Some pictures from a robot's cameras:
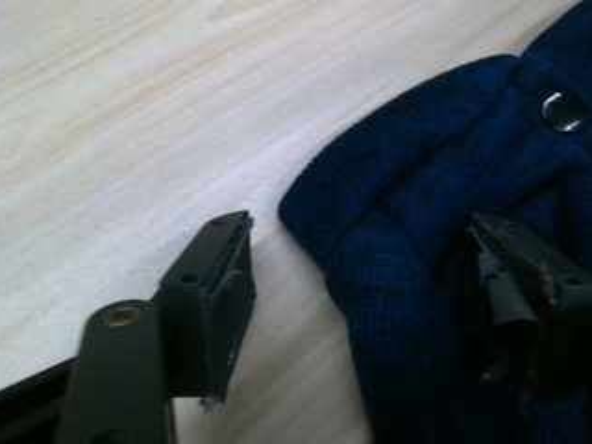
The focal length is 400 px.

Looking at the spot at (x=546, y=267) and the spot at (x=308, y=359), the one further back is the spot at (x=308, y=359).
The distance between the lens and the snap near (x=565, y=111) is 0.095 m.
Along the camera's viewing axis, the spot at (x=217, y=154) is 0.124 m out.
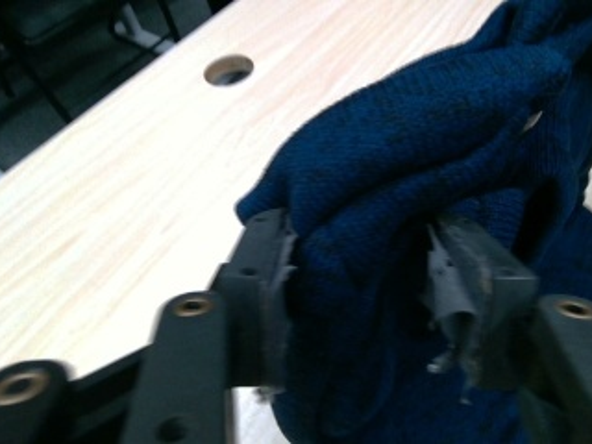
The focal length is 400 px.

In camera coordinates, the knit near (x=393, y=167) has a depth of 0.103 m.
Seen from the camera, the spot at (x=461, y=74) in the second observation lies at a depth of 0.105 m.
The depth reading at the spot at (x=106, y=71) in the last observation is 1.701 m.
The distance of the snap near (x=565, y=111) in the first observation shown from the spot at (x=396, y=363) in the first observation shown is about 0.075 m.
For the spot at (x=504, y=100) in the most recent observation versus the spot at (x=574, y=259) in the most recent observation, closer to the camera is the spot at (x=504, y=100) in the most recent observation.
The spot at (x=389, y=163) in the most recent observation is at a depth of 0.102 m.
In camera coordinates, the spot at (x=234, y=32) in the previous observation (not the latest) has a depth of 0.138 m.
